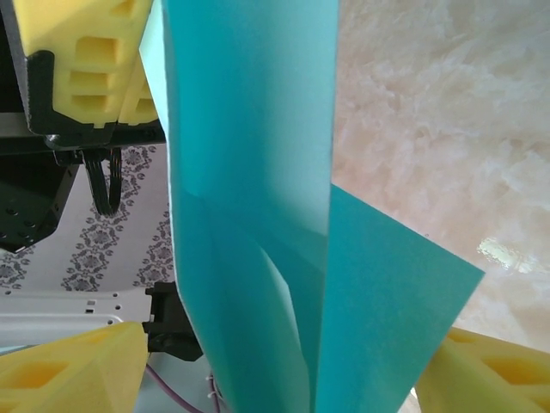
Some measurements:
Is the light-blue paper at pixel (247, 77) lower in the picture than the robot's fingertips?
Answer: No
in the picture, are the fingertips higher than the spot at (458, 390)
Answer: Yes
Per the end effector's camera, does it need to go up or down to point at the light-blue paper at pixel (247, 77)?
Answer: Up
